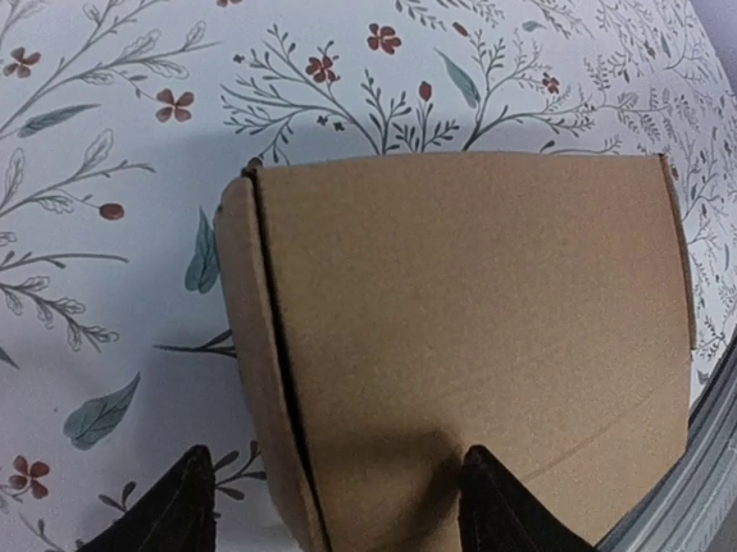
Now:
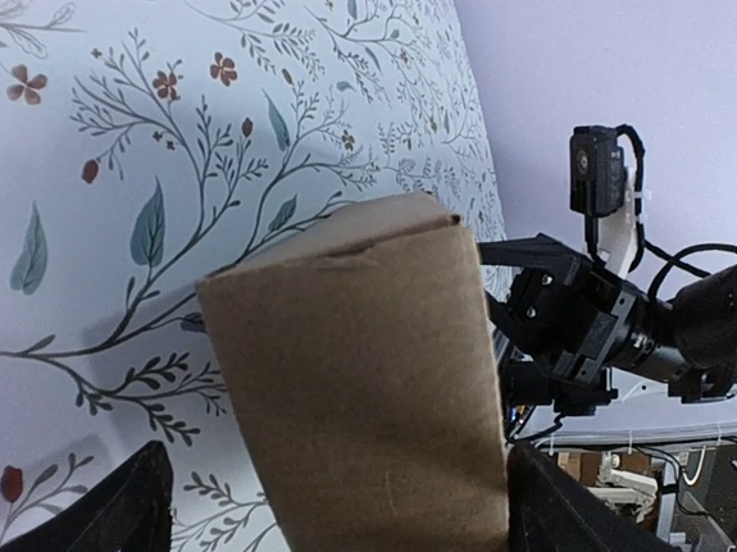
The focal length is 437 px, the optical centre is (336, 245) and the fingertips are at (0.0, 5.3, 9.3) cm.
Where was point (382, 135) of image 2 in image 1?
[591, 70]
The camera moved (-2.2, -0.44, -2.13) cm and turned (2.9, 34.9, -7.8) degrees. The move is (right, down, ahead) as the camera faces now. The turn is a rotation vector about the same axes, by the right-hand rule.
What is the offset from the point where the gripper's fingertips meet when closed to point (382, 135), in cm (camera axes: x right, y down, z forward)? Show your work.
In image 1: (591, 70)
Lens distortion: too large to triangulate
Depth by eye: about 31.3 cm
Right of the camera: about 3.4 cm
Down from the camera: about -8.1 cm
Offset = (right, down, depth) - fingertips = (3.4, -8.1, 31.3) - (0.0, 5.3, 9.3) = (3.4, -13.4, 22.0) cm
If I closed now, would that point be between the fingertips? no
